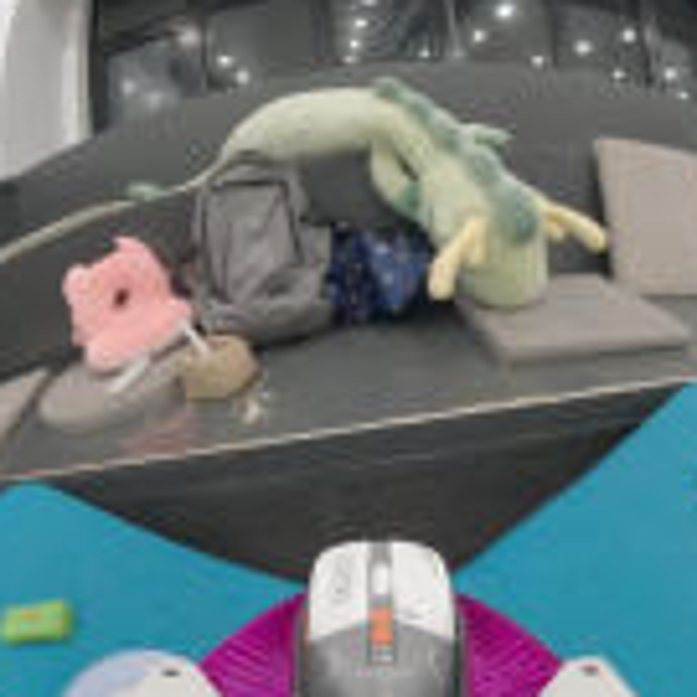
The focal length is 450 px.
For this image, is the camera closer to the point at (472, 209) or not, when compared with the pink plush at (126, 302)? Yes.
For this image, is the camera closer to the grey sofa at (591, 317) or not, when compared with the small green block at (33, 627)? No.
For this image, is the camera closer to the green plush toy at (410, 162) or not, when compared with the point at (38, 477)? No.
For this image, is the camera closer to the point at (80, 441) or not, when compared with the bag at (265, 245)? Yes.
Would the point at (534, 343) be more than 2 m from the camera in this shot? No.
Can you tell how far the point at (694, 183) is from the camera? Approximately 1.014 m.
